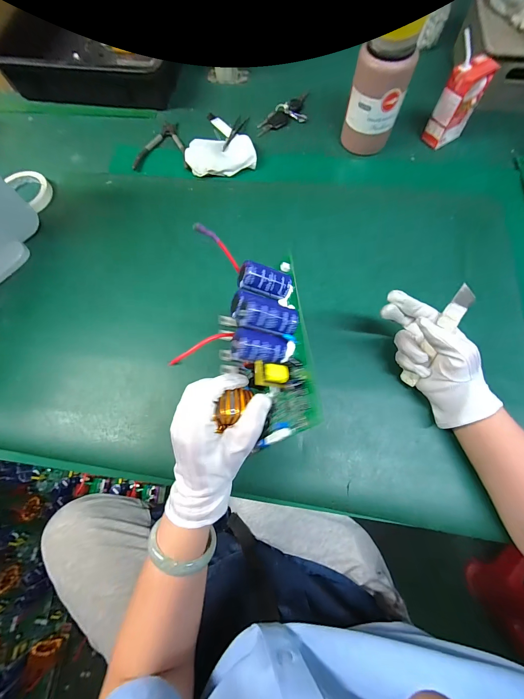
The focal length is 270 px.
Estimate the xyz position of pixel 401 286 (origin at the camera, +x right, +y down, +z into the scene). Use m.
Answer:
(0.222, -0.101, 0.436)

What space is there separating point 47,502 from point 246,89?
3.815 ft

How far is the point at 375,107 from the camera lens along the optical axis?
447 millimetres

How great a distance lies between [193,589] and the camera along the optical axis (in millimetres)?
298

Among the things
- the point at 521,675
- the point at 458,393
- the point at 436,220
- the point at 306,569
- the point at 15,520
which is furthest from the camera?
the point at 15,520

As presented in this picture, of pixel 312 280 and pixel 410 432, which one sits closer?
pixel 410 432

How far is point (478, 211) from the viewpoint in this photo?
18.10 inches

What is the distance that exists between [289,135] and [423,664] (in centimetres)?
75.3

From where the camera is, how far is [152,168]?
1.731 ft

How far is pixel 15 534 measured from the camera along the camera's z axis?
2.388 feet

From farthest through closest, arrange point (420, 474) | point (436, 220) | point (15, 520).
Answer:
1. point (15, 520)
2. point (436, 220)
3. point (420, 474)

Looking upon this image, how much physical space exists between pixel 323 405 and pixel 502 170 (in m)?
0.546

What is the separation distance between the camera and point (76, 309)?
1.476ft

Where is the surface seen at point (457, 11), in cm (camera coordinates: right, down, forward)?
(40.4, -69.8, 56.5)

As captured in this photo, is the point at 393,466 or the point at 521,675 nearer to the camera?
the point at 521,675

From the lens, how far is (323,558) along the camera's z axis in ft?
1.373

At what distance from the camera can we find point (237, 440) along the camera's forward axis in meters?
0.258

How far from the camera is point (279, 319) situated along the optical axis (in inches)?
9.96

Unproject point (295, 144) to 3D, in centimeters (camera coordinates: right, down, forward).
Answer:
(6.6, -40.4, 53.9)

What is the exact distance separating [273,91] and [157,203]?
376 mm

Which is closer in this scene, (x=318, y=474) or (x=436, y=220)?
(x=318, y=474)

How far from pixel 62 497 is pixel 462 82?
4.023 ft

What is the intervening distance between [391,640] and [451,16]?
1.039 metres
